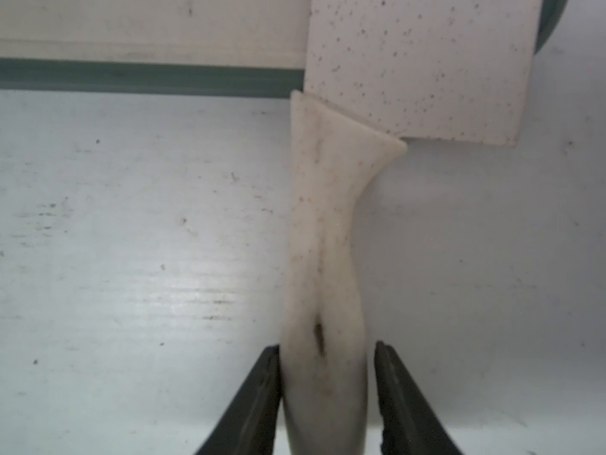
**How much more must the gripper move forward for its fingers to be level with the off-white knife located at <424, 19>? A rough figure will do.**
3 centimetres

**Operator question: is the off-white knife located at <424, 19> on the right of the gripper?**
Yes

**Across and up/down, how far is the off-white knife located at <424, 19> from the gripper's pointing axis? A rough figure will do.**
3 centimetres to the right / 9 centimetres up

